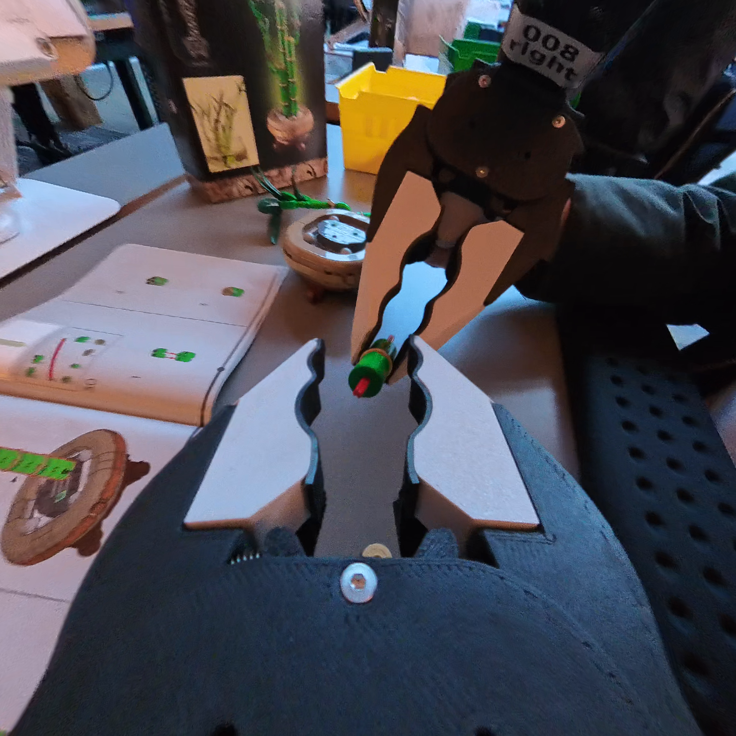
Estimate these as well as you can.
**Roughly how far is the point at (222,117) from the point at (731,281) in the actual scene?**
51.7 cm

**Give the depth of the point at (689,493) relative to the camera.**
19.2 cm

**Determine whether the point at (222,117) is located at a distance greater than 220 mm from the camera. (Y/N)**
Y

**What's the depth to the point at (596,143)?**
79.1 cm

